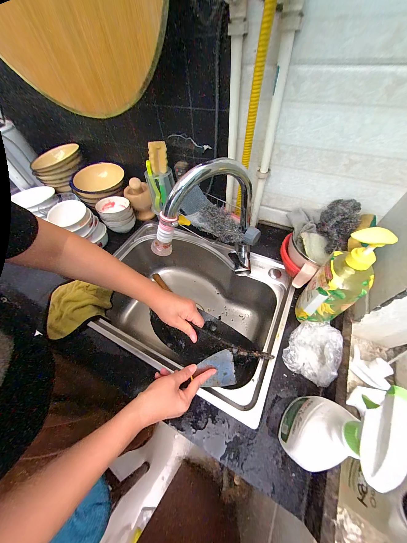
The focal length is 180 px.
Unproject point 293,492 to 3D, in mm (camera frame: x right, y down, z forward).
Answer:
(150, 369, 308)

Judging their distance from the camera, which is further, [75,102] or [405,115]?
[75,102]

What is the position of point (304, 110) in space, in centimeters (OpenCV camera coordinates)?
(20.6, -32.7, 37.6)

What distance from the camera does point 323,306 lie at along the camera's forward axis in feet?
1.233

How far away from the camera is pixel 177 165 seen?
575 mm

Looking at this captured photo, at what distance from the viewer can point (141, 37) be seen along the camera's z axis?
1.149ft

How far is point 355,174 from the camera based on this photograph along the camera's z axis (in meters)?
0.417

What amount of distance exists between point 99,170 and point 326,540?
3.399 feet

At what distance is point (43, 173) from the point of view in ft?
2.283

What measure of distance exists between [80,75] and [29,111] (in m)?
0.430

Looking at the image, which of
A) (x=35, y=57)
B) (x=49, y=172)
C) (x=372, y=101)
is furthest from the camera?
(x=49, y=172)

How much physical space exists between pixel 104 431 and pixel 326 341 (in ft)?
1.433

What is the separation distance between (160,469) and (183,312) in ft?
3.347

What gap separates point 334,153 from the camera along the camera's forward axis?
405 millimetres

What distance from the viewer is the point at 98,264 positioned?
333mm

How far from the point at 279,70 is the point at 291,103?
0.198 ft

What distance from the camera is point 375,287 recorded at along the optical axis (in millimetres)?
373

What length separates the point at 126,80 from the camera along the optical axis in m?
0.404

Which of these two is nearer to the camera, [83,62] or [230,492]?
[83,62]

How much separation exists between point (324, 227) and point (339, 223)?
3.2cm

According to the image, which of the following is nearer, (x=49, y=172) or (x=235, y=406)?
(x=235, y=406)

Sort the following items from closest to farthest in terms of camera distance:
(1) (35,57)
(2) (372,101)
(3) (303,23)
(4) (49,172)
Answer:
(3) (303,23), (2) (372,101), (1) (35,57), (4) (49,172)

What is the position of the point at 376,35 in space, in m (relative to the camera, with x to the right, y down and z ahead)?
(0.257, -0.351, 0.275)
